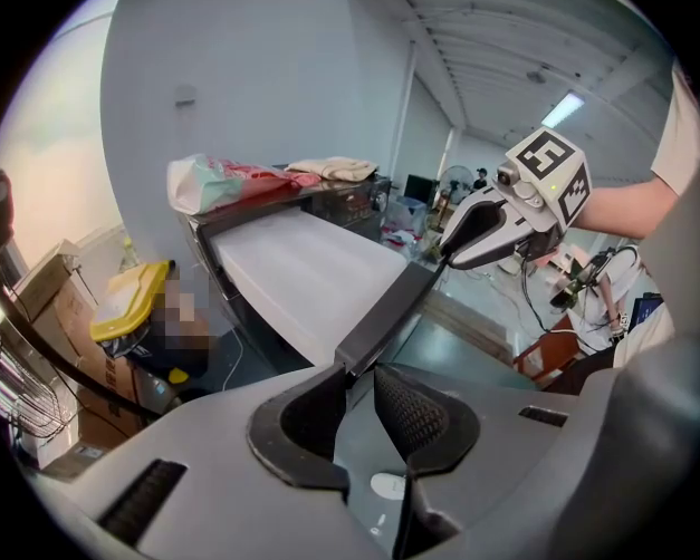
Operator: Can you tell how far the surface at 356,337 is from the camera, in centimeters? Answer in JSON.
Robot: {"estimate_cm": 13}
Operator: Find the depth of the surface at 231,177. In centimeters, please. Answer in JSON.
Robot: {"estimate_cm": 20}
Operator: farther from camera: the bar at 384,315 than the surface at 431,185? Answer in JSON.
Robot: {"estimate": false}
Operator: Give me the difference in range between the surface at 483,348 and the surface at 216,282, the first being farther. In centimeters, please. Answer in JSON.
Robot: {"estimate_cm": 97}
